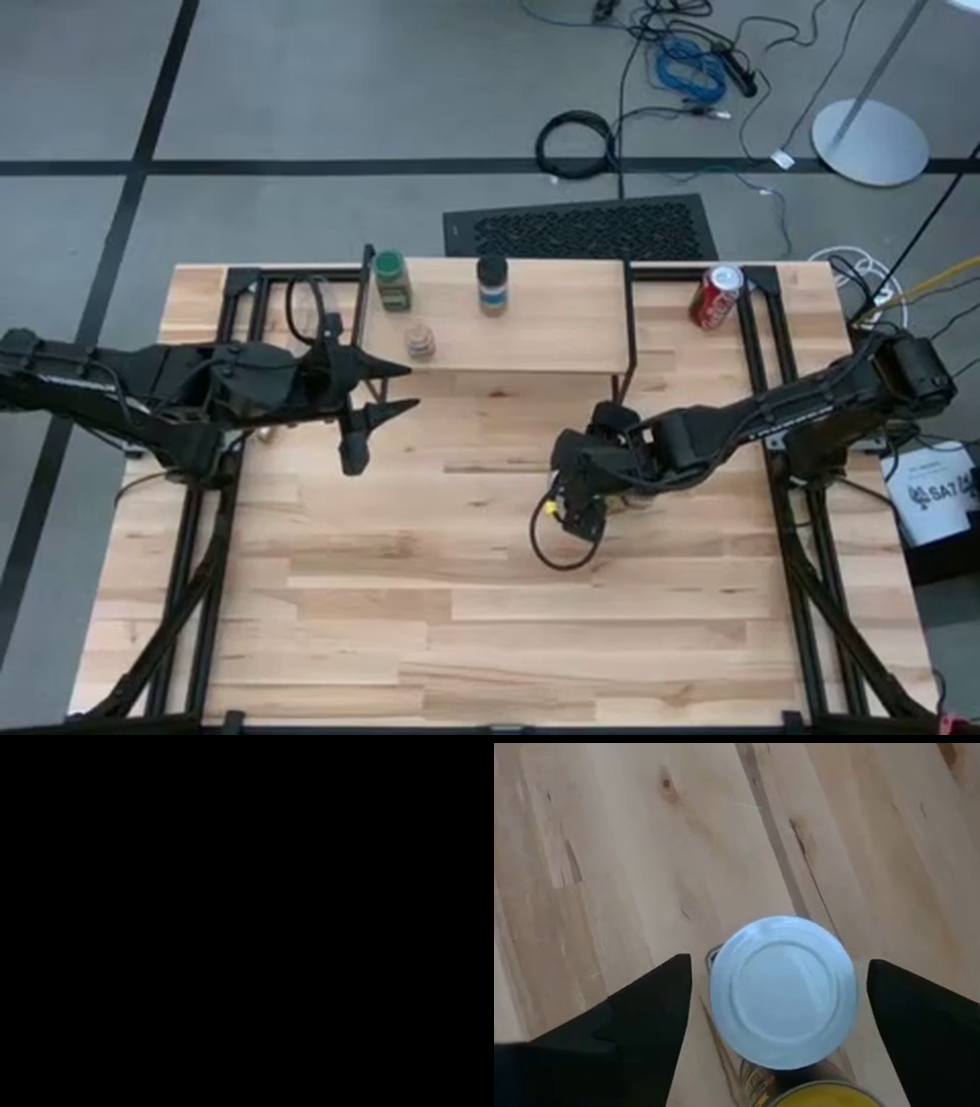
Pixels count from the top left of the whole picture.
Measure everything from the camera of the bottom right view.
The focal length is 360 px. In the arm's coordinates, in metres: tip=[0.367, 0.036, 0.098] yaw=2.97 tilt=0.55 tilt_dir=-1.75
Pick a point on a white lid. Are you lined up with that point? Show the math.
White lid: pixel (782, 991)
Where the gripper would land: (782, 972)
Offset right in the image ≈ -0.001 m
Offset up in the image ≈ -0.005 m
Image right, in the arm's axes = (cos(yaw), sin(yaw)) = (cos(2.97), sin(2.97)) = (-0.985, 0.171)
Image up, in the arm's axes = (-sin(yaw), cos(yaw)) = (-0.171, -0.985)
Move = offset right × image right + offset up × image up = -0.001 × (-0.985, 0.171) + (-0.005) × (-0.171, -0.985) = (0.002, 0.005) m
Target = tip + move = (0.367, 0.036) + (0.002, 0.005) = (0.369, 0.041) m
Distance to move = √(0.002² + 0.005²) = 0.005 m
Lined up (within 0.02 m)? 0.005 < 0.02, so yes
